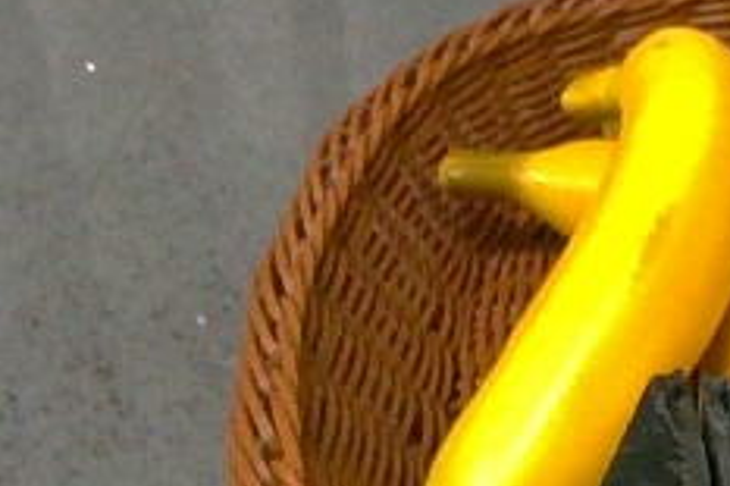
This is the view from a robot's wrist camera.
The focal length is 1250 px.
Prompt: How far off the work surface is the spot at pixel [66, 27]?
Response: 0 millimeters

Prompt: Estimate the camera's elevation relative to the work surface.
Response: 255 millimeters

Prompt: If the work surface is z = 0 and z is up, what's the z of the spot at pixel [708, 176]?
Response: 81 millimeters

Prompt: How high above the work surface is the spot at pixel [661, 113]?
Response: 85 millimeters

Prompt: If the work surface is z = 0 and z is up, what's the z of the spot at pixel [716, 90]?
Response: 89 millimeters

